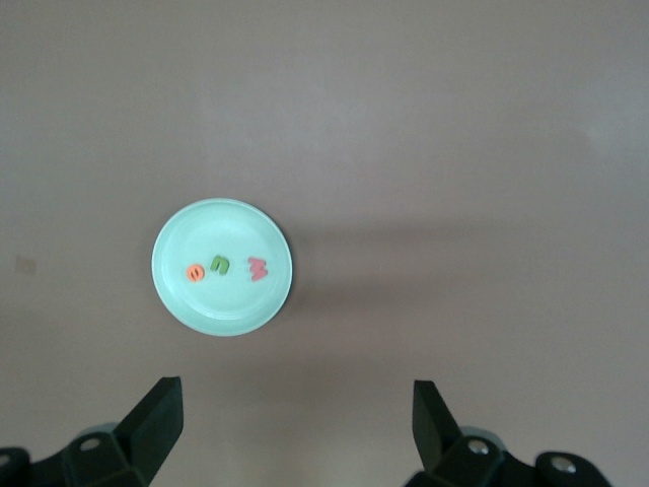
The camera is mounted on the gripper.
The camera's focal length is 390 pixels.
### Do you know how wide the blue plate is, in centimetres?
19.6 cm.

